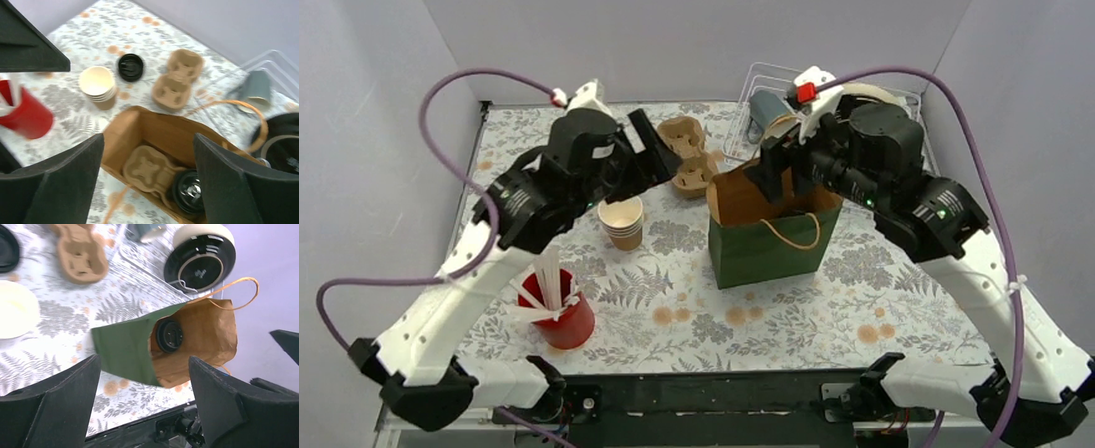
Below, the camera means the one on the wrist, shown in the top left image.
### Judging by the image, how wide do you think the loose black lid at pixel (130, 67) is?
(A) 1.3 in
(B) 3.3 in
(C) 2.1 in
(B) 3.3 in

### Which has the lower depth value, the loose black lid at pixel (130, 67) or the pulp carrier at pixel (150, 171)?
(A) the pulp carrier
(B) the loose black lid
(A) the pulp carrier

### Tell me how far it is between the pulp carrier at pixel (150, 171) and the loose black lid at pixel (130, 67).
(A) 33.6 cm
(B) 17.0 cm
(A) 33.6 cm

